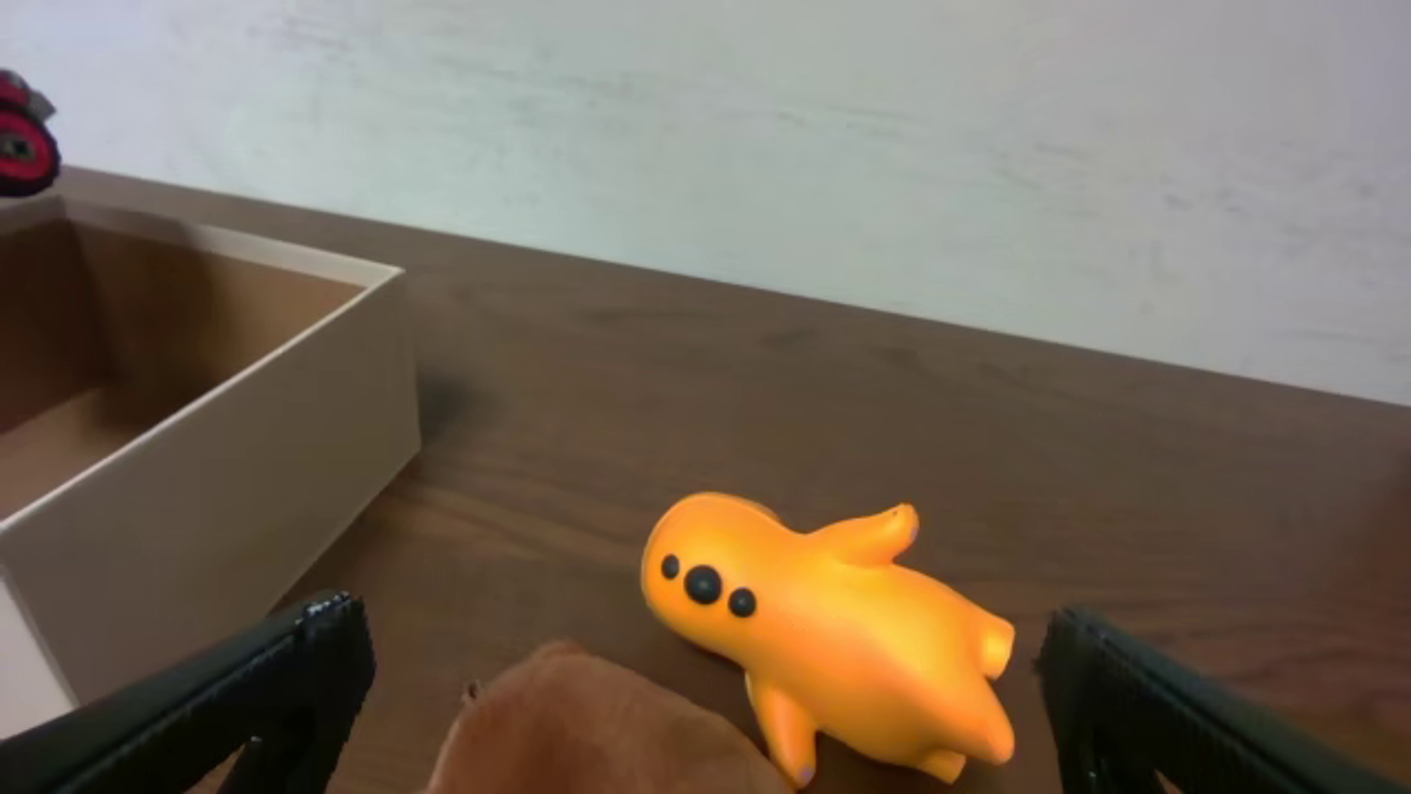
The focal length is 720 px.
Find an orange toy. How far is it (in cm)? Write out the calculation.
Position in the image: (865, 647)
Endpoints: (693, 640), (1010, 640)
Size in the image = 1010 - 693 = 317 px
Physical size ≈ 11.4 cm
Depth = focal length × physical size / size in the image = 720 × 11.4 / 317 = 25.9 cm
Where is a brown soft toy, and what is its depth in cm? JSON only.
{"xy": [569, 728], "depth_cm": 19.2}
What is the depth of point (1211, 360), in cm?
59.7
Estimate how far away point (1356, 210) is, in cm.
52.2
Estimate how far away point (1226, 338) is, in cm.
58.6
